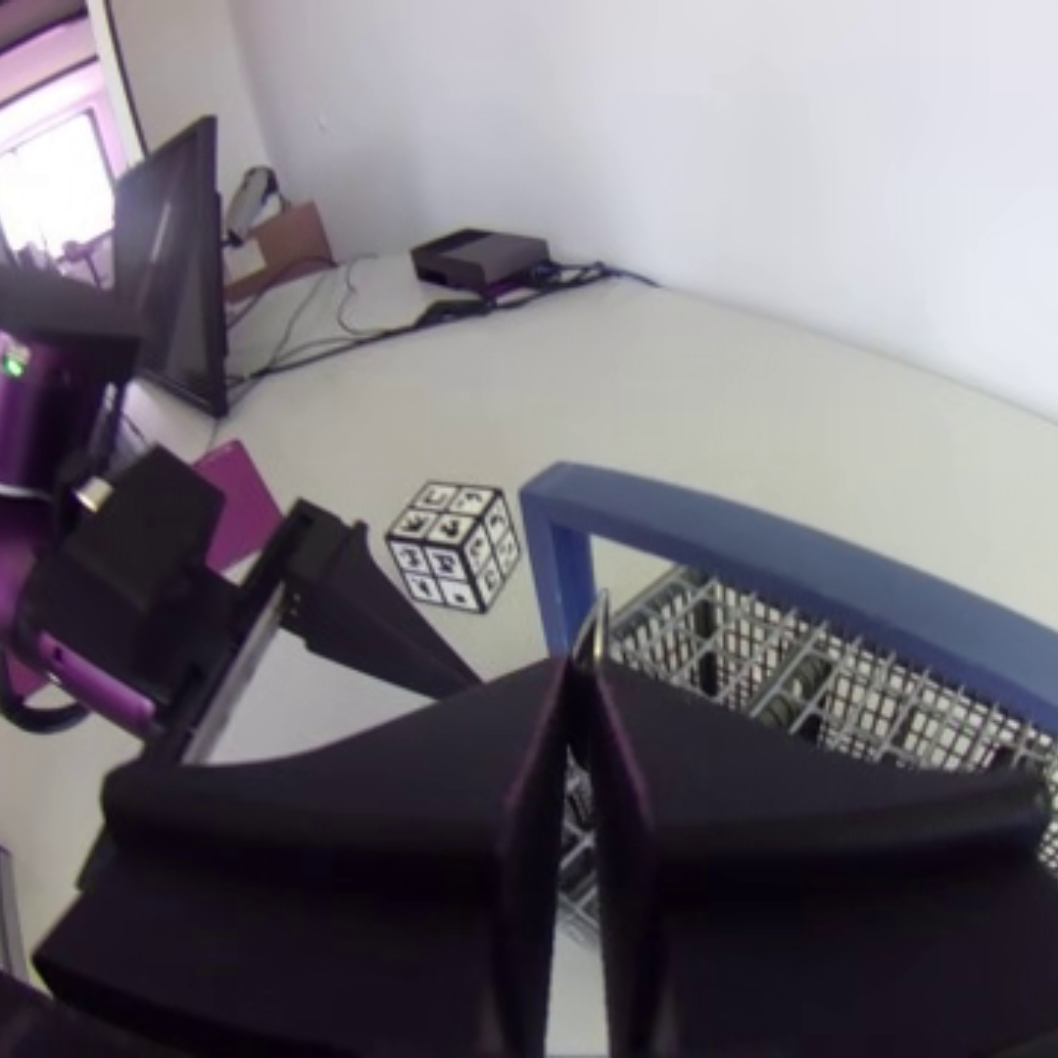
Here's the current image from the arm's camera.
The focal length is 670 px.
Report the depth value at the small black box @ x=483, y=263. Close to 89 cm.
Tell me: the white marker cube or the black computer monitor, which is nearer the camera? The white marker cube, by the look of it.
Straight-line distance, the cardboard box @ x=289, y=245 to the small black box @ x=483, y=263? I'd say 130 cm.
